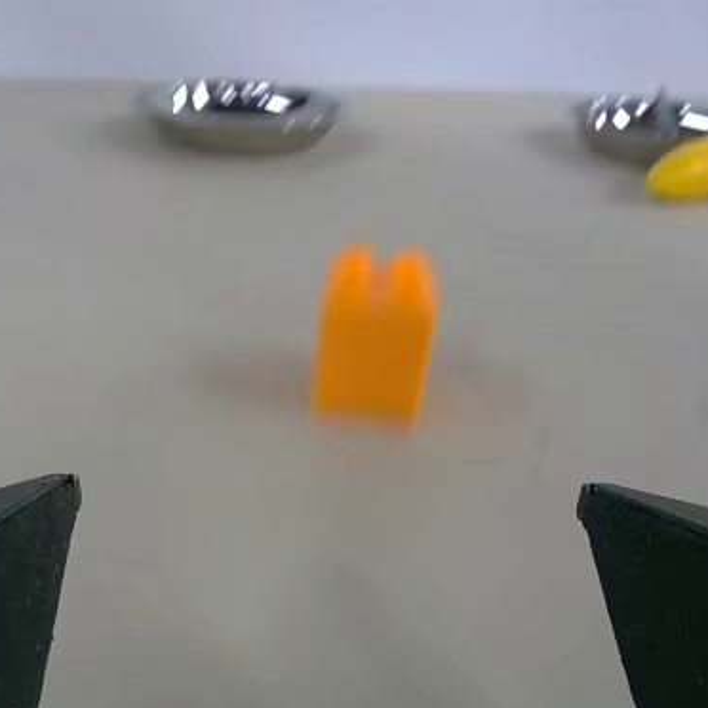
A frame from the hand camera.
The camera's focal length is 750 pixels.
physical length of the orange cube at 373,334 = 2 in
